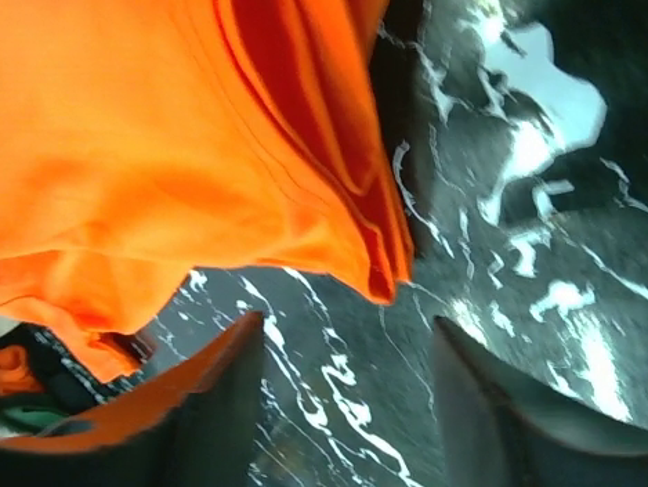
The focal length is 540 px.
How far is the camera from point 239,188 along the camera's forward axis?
180 millimetres

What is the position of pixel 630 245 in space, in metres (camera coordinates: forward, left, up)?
(0.132, -0.078, -0.001)

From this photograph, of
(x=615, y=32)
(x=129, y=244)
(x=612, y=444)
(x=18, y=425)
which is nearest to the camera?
(x=612, y=444)

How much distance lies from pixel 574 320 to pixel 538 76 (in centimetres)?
7.6

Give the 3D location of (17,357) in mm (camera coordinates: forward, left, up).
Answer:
(620, 345, -129)

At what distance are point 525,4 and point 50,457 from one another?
11.6 centimetres

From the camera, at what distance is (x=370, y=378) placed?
25.0 cm

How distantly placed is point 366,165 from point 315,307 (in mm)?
106

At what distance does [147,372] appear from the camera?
0.462 m

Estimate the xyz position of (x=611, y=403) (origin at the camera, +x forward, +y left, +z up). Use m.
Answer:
(0.170, -0.094, -0.052)

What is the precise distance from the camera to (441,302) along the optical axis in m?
0.188

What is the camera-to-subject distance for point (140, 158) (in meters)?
0.204

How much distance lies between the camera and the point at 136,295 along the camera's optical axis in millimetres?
335

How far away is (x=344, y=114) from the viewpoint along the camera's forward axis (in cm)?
13.4

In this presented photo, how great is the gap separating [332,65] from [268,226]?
6.7 cm

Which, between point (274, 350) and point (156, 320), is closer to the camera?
point (274, 350)

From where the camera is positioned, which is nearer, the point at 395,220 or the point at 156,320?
the point at 395,220

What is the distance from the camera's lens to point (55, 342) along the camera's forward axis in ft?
1.938

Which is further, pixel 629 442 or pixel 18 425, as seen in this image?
pixel 18 425

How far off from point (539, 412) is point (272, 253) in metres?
0.122

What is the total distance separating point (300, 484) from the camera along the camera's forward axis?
420 millimetres

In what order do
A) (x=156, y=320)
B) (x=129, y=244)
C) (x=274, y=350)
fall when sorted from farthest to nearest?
(x=156, y=320) > (x=274, y=350) > (x=129, y=244)

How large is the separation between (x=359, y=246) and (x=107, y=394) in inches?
21.84
